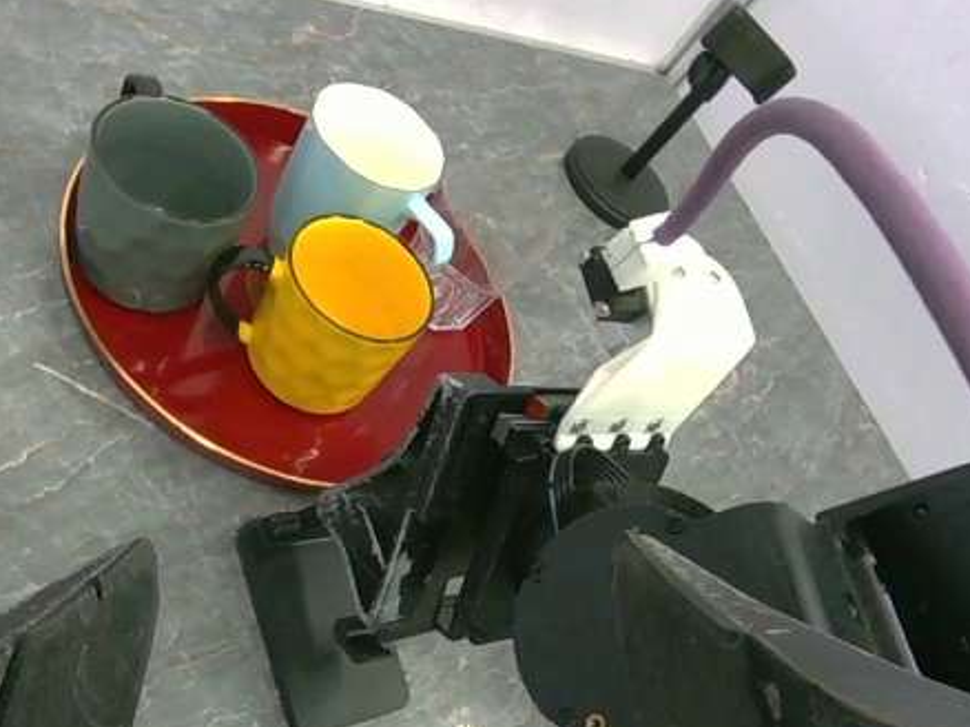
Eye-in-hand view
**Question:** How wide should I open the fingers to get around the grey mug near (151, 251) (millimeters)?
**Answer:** 78 millimeters

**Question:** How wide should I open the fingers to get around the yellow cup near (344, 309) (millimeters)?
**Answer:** 110 millimeters

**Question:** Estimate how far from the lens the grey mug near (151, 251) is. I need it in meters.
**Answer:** 0.453 meters

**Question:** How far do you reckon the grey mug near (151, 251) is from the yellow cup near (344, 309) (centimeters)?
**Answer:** 10.5 centimeters

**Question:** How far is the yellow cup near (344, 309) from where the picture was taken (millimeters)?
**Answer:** 461 millimeters

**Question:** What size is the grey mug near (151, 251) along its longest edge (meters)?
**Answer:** 0.116 meters

